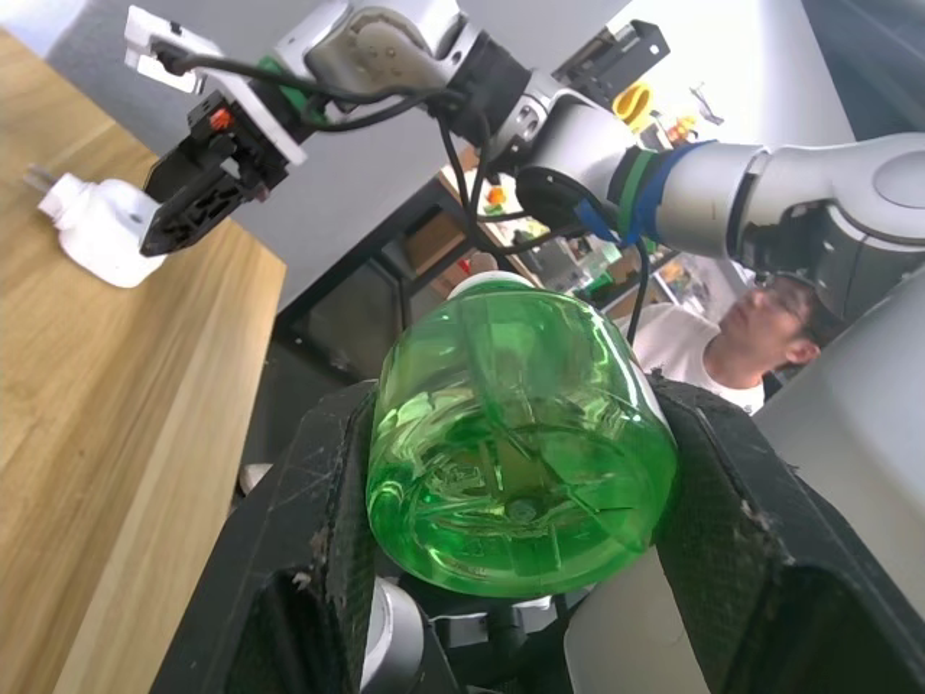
Prompt: I'm curious how wide the green bottle is.
Response: 4.1cm

Prompt: I want to know how far the green bottle is from the camera.
Response: 7.1cm

